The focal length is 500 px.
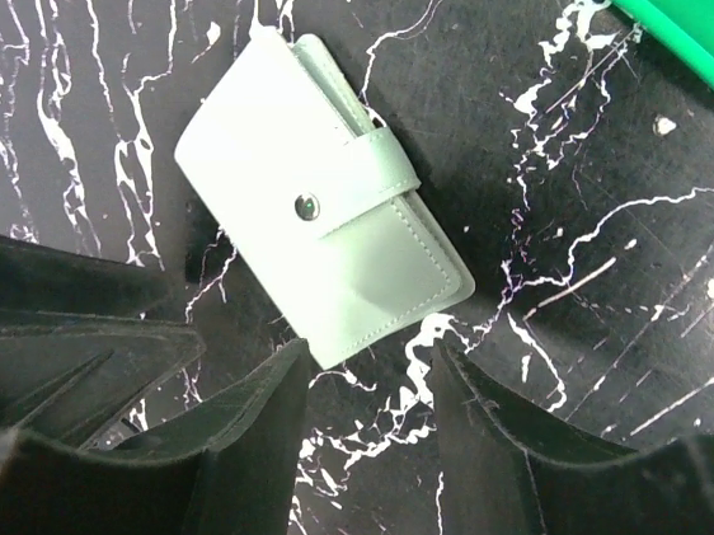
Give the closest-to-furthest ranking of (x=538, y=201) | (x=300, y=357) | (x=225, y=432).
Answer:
1. (x=225, y=432)
2. (x=300, y=357)
3. (x=538, y=201)

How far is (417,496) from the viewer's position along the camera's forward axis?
22.6 centimetres

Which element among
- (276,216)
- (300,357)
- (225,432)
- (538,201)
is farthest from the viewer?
(276,216)

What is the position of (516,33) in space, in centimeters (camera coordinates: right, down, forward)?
(4.5, -6.5, 13.9)

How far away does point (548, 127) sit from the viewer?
14.4cm

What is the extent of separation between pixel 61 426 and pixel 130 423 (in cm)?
18.6

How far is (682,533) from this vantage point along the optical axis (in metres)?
0.03

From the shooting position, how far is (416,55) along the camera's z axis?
155 millimetres

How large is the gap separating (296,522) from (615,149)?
0.26 meters

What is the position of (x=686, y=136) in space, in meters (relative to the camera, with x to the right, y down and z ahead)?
(0.086, -0.034, 0.128)

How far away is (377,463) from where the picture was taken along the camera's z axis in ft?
0.76

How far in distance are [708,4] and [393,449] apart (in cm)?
19.2

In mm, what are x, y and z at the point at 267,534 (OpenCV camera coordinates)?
(-17, 51, 94)

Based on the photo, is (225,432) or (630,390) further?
(630,390)

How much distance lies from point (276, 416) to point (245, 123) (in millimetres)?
108

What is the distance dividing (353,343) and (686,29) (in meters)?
0.13

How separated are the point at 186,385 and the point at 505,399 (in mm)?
232

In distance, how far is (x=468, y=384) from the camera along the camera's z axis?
0.341 feet

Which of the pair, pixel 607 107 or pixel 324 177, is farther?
pixel 324 177

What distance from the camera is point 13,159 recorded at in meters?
0.29

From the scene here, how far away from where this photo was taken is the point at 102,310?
0.23m

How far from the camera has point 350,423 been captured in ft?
0.75
